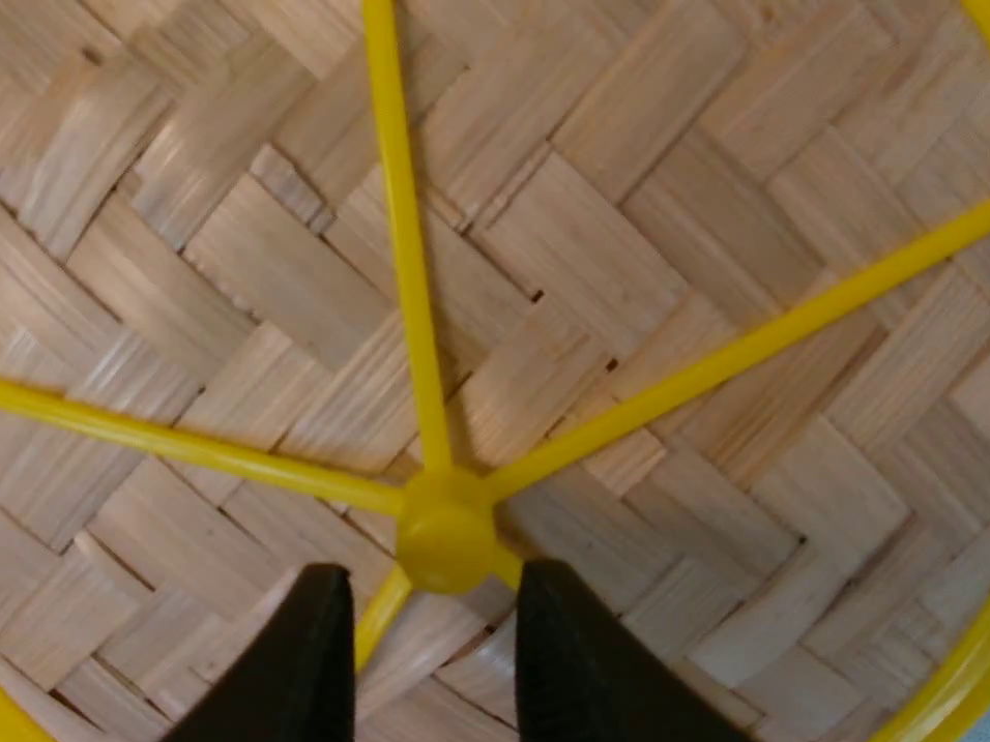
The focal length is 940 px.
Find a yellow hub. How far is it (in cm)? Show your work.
Location: (446, 524)
Endpoints: (446, 470), (446, 593)
Size in the image = 593 − 470 = 123 px
Physical size ≈ 1.7 cm
Distance from the camera = focal length × physical size ÷ size in the image = 940 × 1.7 ÷ 123 = 13.0 cm
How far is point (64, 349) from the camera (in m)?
0.135
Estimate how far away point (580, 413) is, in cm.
13.3
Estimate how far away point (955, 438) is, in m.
0.134
